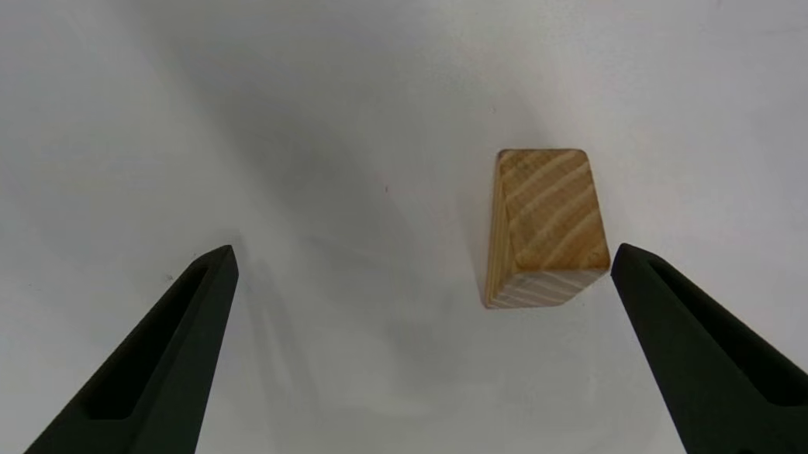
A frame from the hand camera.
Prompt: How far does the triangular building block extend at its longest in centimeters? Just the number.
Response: 4.6

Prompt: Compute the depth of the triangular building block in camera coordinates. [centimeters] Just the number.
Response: 12.8

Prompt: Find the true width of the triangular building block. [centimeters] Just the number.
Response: 2.9

